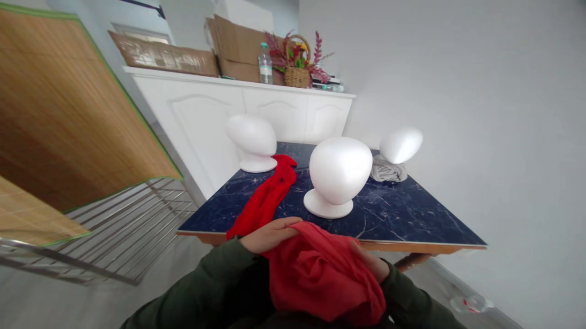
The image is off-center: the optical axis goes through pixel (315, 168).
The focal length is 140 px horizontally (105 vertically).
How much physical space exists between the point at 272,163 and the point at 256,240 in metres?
0.465

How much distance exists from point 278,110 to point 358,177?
0.826 metres

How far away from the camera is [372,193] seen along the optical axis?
1.835 feet

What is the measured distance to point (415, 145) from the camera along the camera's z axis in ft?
1.967

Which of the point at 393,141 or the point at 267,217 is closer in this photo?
the point at 267,217

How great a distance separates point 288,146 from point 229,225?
2.184 feet

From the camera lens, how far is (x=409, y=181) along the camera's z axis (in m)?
0.686

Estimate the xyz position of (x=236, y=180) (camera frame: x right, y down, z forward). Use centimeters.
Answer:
(-30.2, 6.0, 55.4)

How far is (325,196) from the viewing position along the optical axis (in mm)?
345

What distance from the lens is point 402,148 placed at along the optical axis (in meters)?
0.595

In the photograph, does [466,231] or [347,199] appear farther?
[466,231]

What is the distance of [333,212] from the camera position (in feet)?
1.362

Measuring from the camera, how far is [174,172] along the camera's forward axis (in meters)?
0.842

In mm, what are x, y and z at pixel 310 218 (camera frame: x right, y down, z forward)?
(-14, 194, 422)

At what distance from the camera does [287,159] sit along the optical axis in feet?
2.347

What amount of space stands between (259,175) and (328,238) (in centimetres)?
46.4

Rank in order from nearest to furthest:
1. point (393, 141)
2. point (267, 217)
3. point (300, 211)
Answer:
point (267, 217) < point (300, 211) < point (393, 141)

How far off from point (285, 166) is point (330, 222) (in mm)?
382

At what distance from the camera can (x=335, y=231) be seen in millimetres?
386

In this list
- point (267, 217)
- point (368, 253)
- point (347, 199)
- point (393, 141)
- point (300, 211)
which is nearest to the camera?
point (368, 253)

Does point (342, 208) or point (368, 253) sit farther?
point (342, 208)

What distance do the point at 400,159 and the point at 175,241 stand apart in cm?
172.6

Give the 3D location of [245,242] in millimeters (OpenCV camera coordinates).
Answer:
(-114, 160, 236)
